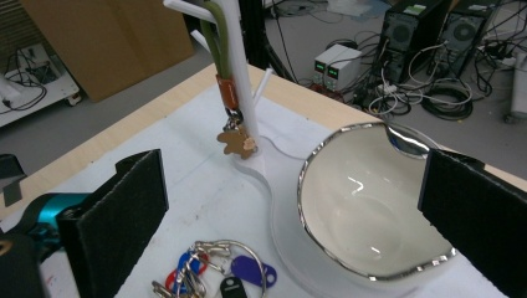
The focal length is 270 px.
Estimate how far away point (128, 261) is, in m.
0.069
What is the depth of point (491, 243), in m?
0.069
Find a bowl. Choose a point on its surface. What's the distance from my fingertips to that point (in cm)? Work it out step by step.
Where the fingertips would meet: at (284, 164), depth ~ 11.2 cm
Bowl: at (363, 220), depth ~ 27.2 cm
Ahead = object depth - fingertip depth = 27.2 - 11.2 = 16.0 cm
Right of the fingertips ~ 9.2 cm
Down from the fingertips ~ 6.6 cm
Straight-line distance = sqrt(ahead**2 + right**2 + down**2) = sqrt(16.0**2 + 9.2**2 + 6.6**2) = 19.6 cm
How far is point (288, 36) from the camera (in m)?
1.990
